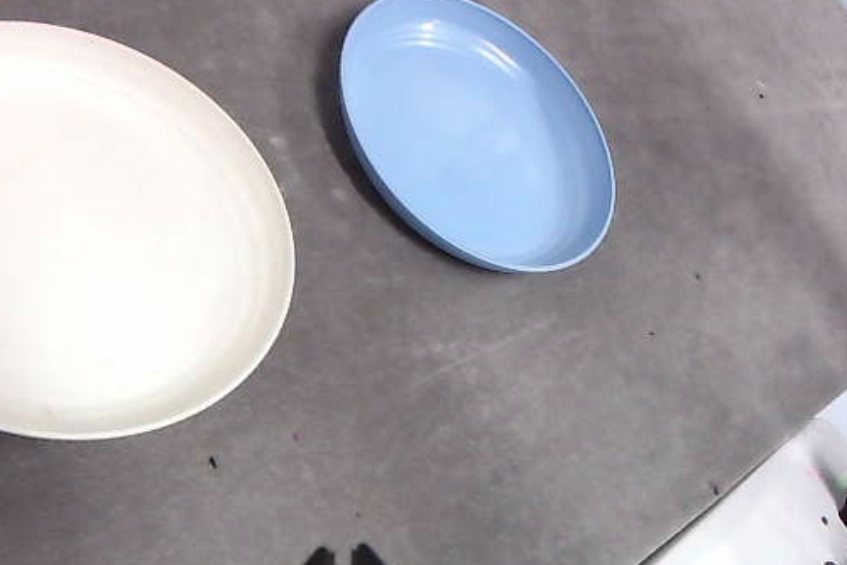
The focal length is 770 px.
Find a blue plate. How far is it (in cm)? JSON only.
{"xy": [475, 134], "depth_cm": 50.1}
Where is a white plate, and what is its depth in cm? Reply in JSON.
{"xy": [39, 230], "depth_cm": 34.3}
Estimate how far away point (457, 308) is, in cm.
44.4
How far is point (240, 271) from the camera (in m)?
0.379
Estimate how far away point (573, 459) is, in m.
0.443
